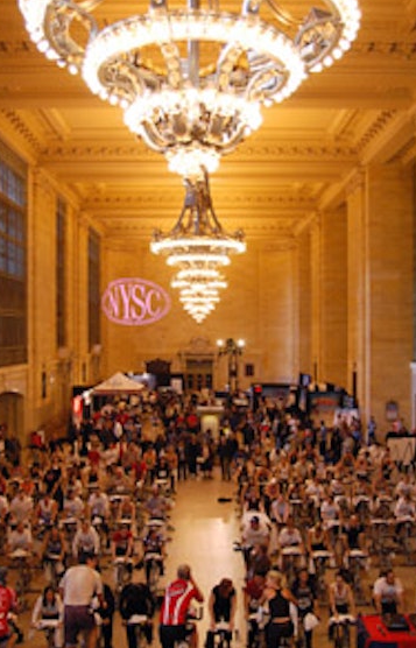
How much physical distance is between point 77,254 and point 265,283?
15.4 metres

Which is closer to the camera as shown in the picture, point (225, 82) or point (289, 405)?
point (225, 82)

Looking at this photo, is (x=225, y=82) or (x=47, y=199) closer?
(x=225, y=82)

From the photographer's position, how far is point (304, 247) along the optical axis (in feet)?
126

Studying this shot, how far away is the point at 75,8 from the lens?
212 inches

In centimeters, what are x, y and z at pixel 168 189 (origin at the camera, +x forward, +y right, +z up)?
(3039, -162, 550)

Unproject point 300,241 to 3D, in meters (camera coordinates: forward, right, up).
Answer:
(38.46, 4.75, 4.24)

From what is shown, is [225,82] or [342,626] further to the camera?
[342,626]

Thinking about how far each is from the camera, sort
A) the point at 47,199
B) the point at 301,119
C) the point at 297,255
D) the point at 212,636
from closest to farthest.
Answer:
the point at 212,636 < the point at 301,119 < the point at 47,199 < the point at 297,255

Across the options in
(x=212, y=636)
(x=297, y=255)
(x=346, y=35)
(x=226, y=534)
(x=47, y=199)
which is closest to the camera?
(x=346, y=35)

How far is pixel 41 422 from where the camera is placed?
76.3 feet

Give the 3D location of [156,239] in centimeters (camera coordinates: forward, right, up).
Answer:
(1740, -120, 198)

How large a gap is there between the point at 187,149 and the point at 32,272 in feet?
54.7

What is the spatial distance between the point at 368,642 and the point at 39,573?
5.80m

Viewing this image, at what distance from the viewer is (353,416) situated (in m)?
21.6

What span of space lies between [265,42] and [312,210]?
27065 mm

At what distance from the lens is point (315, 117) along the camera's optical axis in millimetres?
20129

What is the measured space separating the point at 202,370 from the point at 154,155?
22.4 m

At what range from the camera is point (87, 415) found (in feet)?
79.9

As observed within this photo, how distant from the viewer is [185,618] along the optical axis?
6804 mm

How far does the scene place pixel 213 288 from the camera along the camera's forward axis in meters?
25.4

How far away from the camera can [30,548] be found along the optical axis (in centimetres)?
1031

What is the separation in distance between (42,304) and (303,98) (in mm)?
11519
